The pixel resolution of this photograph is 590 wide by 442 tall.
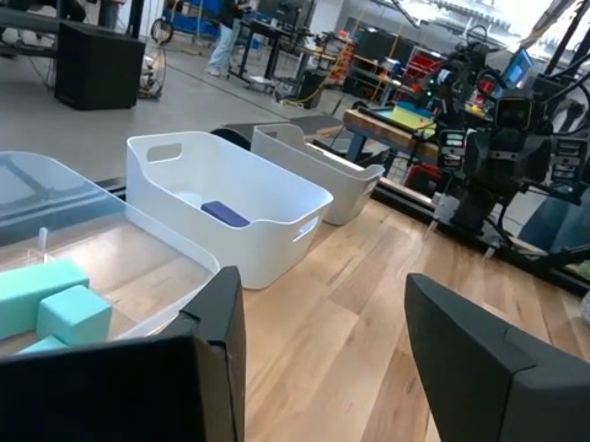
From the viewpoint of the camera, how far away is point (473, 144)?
59.0 cm

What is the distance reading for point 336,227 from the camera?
57.9 cm

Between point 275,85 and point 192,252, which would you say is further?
point 275,85

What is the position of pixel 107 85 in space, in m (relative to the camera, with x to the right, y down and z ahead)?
(-1.460, -1.062, 3.211)

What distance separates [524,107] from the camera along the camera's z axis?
1.807 ft

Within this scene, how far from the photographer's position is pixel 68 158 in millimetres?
2471

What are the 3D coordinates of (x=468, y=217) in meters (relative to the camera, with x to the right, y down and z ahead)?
(0.316, -0.006, 0.702)

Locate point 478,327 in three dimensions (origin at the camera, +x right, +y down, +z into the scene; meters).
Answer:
(0.033, 0.019, 0.069)

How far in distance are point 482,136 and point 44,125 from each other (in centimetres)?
299.2

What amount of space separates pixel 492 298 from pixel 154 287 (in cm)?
43.8

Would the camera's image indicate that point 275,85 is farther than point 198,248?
Yes

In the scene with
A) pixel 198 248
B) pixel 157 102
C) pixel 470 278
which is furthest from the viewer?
pixel 157 102

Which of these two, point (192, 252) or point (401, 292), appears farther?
point (401, 292)

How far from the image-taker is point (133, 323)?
1.007 feet

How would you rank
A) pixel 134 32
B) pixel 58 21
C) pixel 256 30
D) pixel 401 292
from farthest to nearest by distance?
1. pixel 256 30
2. pixel 134 32
3. pixel 58 21
4. pixel 401 292

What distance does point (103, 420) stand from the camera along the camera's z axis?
42mm

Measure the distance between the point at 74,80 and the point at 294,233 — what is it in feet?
10.973

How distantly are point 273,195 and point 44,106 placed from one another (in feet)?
10.769

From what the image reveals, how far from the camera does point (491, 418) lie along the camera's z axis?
0.059 meters

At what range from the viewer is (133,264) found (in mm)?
366

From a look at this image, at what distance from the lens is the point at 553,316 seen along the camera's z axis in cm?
54.7

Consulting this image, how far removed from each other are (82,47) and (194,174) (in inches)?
119.92

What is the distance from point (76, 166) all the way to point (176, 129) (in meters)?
1.124
